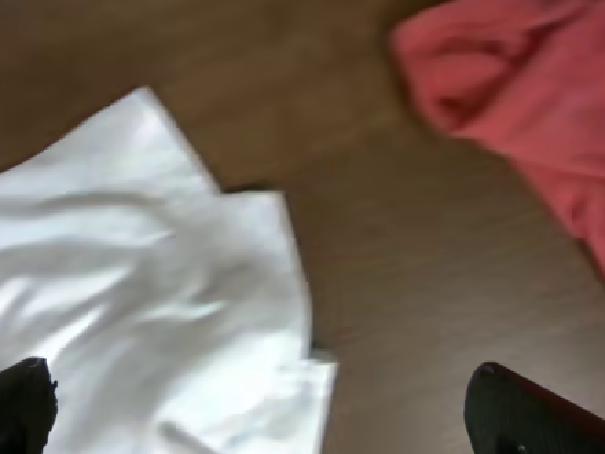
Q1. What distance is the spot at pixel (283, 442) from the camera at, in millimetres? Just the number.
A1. 249

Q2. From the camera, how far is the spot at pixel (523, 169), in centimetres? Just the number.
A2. 25.2

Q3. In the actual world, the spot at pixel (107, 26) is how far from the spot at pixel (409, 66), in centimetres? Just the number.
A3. 16.7

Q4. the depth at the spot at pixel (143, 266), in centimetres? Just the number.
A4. 24.3

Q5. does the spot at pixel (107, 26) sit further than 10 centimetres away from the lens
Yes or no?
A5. yes

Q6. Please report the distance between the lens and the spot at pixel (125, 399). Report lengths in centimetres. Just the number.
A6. 24.3

